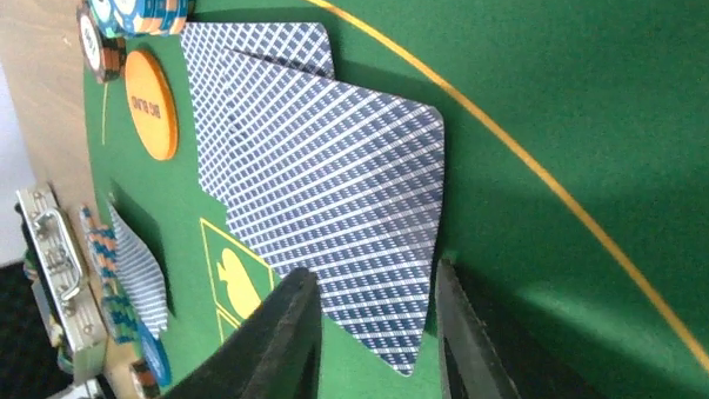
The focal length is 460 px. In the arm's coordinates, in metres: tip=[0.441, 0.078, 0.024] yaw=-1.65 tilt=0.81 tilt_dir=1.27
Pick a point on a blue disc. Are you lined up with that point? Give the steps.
Blue disc: at (155, 354)
Spot straight below the gripper: (404, 276)
Gap right in the picture: about -0.227 m
Gap up in the picture: about -0.173 m
Picture right, in the arm's axes = (cos(yaw), sin(yaw)) = (cos(-1.65), sin(-1.65)) = (-0.079, -0.997)
Picture up, in the arm's axes = (-sin(yaw), cos(yaw)) = (0.997, -0.079)
Move = gap right * picture right + gap up * picture up = -0.227 * (-0.079, -0.997) + (-0.173) * (0.997, -0.079) = (-0.155, 0.240) m
Goal = tip + move = (0.441, 0.078) + (-0.155, 0.240) = (0.286, 0.318) m
Distance to move = sqrt((-0.155)^2 + 0.240^2) = 0.286 m
Lined up (within 0.02 m)? 0.286 >= 0.02, so no
